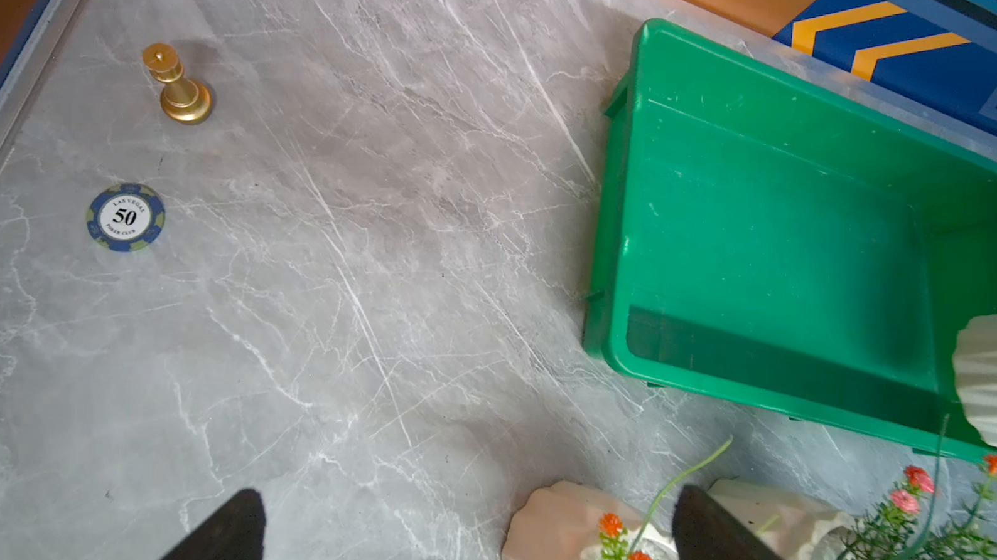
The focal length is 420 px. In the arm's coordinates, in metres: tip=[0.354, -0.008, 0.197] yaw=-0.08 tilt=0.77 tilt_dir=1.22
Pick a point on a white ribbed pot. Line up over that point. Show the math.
White ribbed pot: pixel (554, 546)
Spot straight below the gripper: (400, 437)
Error right in the image: about 0.076 m
Error up in the image: about -0.047 m
Image right, in the arm's axes = (cos(yaw), sin(yaw)) = (cos(-0.08), sin(-0.08)) = (0.997, -0.080)
Image up, in the arm's axes = (-sin(yaw), cos(yaw)) = (0.080, 0.997)
Move = error right * image right + error up * image up = 0.076 * (0.997, -0.080) + (-0.047) * (0.080, 0.997) = (0.072, -0.053) m
New position = tip + move = (0.354, -0.008) + (0.072, -0.053) = (0.426, -0.061) m
Length of the move = sqrt(0.072^2 + (-0.053)^2) = 0.089 m
Lined up already (within 0.02 m)? 0.089 >= 0.02, so no
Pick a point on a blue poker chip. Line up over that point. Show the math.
Blue poker chip: pixel (127, 214)
Spot straight below the gripper: (400, 437)
Error right in the image: about -0.171 m
Error up in the image: about 0.125 m
Image right, in the arm's axes = (cos(yaw), sin(yaw)) = (cos(-0.08), sin(-0.08)) = (0.997, -0.080)
Image up, in the arm's axes = (-sin(yaw), cos(yaw)) = (0.080, 0.997)
Move = error right * image right + error up * image up = -0.171 * (0.997, -0.080) + 0.125 * (0.080, 0.997) = (-0.160, 0.138) m
New position = tip + move = (0.354, -0.008) + (-0.160, 0.138) = (0.194, 0.130) m
Length of the move = sqrt((-0.160)^2 + 0.138^2) = 0.211 m
Lined up already (within 0.02 m)? 0.211 >= 0.02, so no
